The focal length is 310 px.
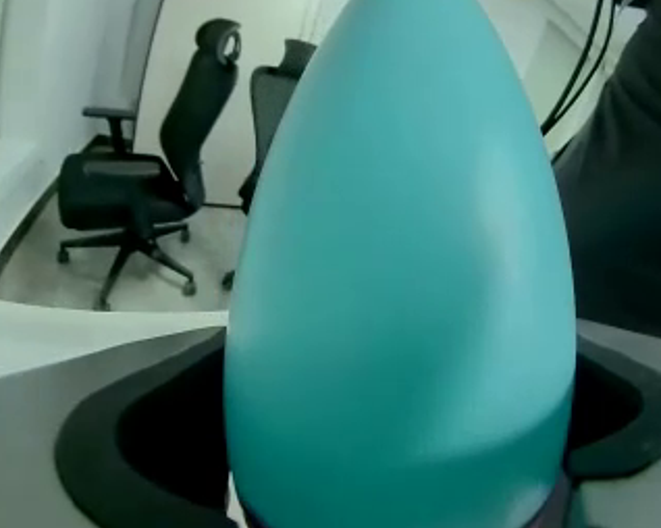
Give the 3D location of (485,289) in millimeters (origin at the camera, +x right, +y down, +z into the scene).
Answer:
(32, 7, 62)

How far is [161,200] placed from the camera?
1.203 m

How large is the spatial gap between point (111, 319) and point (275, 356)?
0.429m

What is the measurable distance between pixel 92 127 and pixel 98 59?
1.614 feet

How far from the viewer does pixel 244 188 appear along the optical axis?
143.5cm

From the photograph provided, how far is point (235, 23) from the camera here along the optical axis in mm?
1010

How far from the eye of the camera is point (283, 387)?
76 mm

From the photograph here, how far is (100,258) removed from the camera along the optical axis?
1.498 meters

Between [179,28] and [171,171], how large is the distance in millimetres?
1039

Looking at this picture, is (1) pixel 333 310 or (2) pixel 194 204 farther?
(2) pixel 194 204

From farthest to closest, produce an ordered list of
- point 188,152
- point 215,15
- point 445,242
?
point 215,15 → point 188,152 → point 445,242

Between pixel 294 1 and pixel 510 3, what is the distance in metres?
2.383

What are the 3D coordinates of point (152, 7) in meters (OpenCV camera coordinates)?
(-1.352, -1.677, 1.621)

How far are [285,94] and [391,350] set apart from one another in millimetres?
1475

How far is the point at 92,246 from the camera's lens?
4.737 ft

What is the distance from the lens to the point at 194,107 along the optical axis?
1142 mm

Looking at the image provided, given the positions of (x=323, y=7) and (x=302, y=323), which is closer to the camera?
(x=302, y=323)

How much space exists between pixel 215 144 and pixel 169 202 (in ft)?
2.898

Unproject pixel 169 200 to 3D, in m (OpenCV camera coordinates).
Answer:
(-0.662, -0.229, 1.230)

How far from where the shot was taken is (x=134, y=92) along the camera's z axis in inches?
77.25

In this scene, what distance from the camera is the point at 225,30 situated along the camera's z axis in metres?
0.982

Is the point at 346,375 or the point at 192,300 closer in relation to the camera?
the point at 346,375

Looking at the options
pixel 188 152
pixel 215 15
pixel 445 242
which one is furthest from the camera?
pixel 215 15
